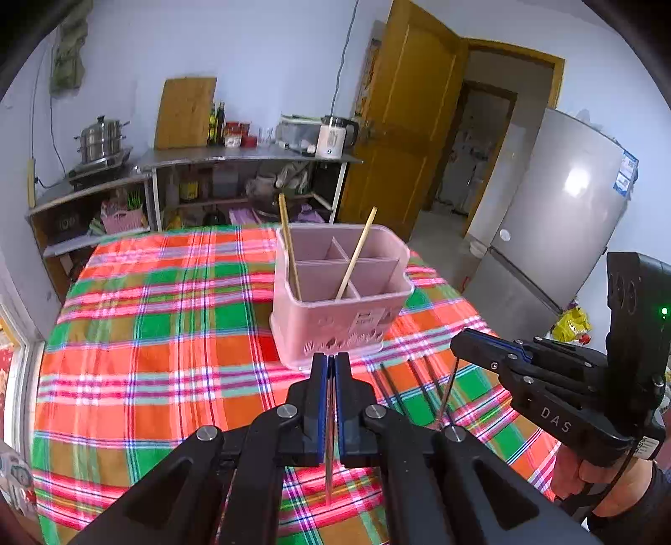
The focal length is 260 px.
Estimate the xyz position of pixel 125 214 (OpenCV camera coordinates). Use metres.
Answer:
(-0.936, -0.355, 0.844)

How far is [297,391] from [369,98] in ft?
5.288

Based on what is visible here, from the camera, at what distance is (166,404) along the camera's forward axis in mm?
218

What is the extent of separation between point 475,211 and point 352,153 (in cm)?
200.5

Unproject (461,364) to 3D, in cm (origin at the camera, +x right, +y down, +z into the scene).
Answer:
(19.6, 10.8, 34.6)

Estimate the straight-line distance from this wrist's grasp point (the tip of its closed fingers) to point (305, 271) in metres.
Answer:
0.147

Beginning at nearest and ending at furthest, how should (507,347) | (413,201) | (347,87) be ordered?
(507,347)
(347,87)
(413,201)

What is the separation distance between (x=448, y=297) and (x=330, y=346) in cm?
28.4

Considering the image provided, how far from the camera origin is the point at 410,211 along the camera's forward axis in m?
2.000

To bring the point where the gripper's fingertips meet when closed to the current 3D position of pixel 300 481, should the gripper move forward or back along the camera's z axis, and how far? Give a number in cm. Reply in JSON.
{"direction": "forward", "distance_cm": 6.9}

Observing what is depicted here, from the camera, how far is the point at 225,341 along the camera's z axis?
11.77 inches

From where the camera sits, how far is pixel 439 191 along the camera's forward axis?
10.562ft

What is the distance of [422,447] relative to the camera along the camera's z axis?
6.5cm

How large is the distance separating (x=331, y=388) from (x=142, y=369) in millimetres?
267

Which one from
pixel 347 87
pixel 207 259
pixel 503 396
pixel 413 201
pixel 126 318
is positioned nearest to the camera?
pixel 126 318

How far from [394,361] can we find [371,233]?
174 mm

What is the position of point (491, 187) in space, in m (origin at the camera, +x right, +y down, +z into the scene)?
(1.811, -1.202, 2.344)

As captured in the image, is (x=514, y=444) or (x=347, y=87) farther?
(x=347, y=87)

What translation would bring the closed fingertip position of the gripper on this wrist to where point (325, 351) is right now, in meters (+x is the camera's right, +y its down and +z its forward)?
(-0.008, 0.035, 0.176)

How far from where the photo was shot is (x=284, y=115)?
1199 millimetres

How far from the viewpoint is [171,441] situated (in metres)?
0.191

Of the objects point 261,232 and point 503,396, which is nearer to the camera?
point 503,396

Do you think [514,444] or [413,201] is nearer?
[514,444]

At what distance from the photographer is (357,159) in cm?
135.0

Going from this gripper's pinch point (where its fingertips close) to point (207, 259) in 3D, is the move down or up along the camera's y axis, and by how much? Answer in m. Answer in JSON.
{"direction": "up", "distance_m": 0.096}

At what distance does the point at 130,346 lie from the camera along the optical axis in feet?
0.824

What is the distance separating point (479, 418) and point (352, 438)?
31.6 cm
